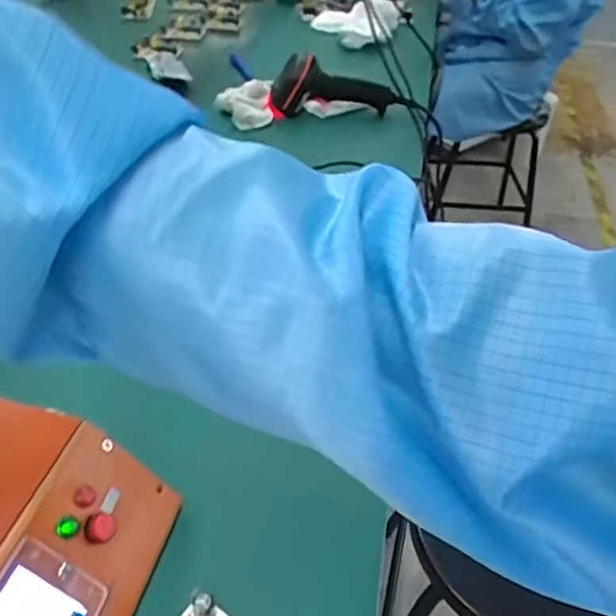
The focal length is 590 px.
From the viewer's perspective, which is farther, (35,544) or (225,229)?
(35,544)

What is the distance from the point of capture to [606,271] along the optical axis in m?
0.202

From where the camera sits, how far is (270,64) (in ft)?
4.292

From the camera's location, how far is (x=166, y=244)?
19.9cm

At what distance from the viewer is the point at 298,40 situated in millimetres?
1179

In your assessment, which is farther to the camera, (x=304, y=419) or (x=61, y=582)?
(x=61, y=582)

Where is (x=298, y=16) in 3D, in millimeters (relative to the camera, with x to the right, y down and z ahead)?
(-20, -585, 1189)

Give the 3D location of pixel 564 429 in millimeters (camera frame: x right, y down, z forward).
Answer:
(84, 40, 194)

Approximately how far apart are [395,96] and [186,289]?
71.5cm

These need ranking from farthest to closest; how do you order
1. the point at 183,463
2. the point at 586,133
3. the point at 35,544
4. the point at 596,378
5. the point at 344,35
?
the point at 586,133 > the point at 344,35 > the point at 183,463 > the point at 35,544 > the point at 596,378

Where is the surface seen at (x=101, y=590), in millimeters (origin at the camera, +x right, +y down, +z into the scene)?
(-117, 160, 337)

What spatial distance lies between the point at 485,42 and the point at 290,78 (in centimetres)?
79.7

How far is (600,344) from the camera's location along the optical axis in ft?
0.630

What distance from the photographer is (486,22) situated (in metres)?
1.402

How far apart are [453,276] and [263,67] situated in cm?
125.4

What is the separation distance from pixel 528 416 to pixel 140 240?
0.471ft

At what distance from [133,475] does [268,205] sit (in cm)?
24.8

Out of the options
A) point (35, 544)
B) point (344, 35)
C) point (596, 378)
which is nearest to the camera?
point (596, 378)

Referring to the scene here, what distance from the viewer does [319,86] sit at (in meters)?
0.889

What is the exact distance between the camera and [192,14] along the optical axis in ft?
3.828

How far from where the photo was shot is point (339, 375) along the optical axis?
203 millimetres

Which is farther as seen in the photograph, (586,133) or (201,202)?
(586,133)

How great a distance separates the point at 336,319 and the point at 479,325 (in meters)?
0.053
